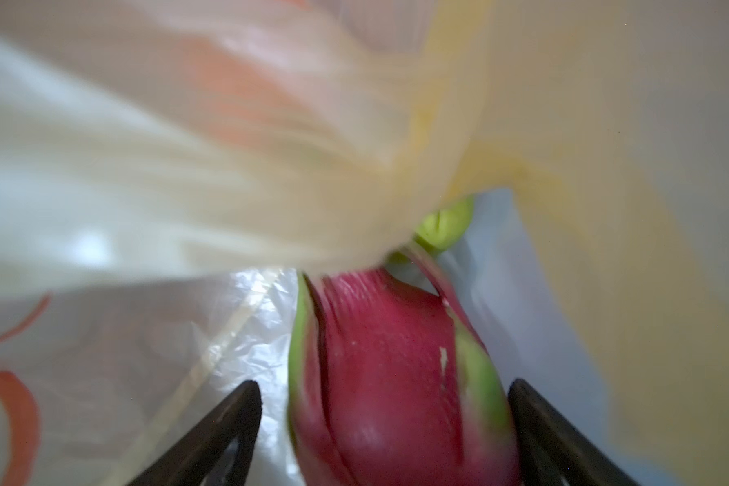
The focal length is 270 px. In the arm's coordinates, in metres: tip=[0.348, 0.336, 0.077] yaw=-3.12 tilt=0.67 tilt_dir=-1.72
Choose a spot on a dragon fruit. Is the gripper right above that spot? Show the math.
Dragon fruit: at (382, 360)
Where the gripper would land: (385, 395)
Error right in the picture ≈ -0.002 m
Error up in the picture ≈ 0.013 m
Picture right, in the arm's axes = (cos(yaw), sin(yaw)) = (cos(-3.12), sin(-3.12)) = (-1.000, -0.022)
Picture up, in the arm's axes = (-sin(yaw), cos(yaw)) = (0.022, -1.000)
Move = error right × picture right + error up × picture up = -0.002 × (-1.000, -0.022) + 0.013 × (0.022, -1.000) = (0.002, -0.013) m
Target = tip + move = (0.348, 0.336) + (0.002, -0.013) = (0.350, 0.323) m
Length of the move = √(0.002² + (-0.013)²) = 0.013 m
Lined up (within 0.02 m)? 0.013 < 0.02, so yes
